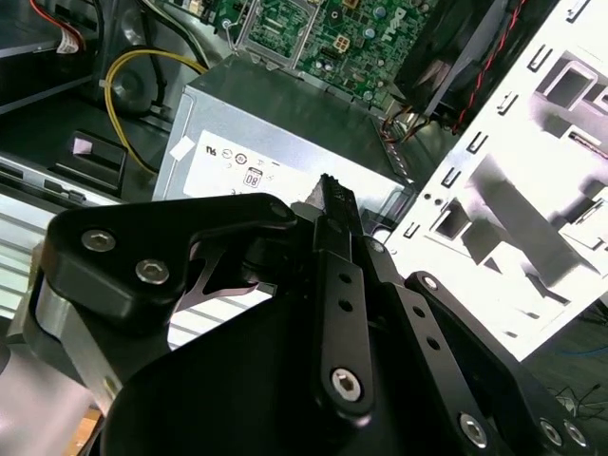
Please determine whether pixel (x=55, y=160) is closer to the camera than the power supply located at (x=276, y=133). no
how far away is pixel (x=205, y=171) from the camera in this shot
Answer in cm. About 21.9 cm from the camera.
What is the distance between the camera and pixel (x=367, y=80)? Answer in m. Approximately 0.323 m.
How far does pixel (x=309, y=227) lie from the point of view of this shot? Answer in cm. Estimated at 12.6 cm.
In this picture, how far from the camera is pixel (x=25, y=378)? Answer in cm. I'd say 39.2 cm.
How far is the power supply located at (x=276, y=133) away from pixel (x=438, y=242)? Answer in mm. It comes to 289 mm.
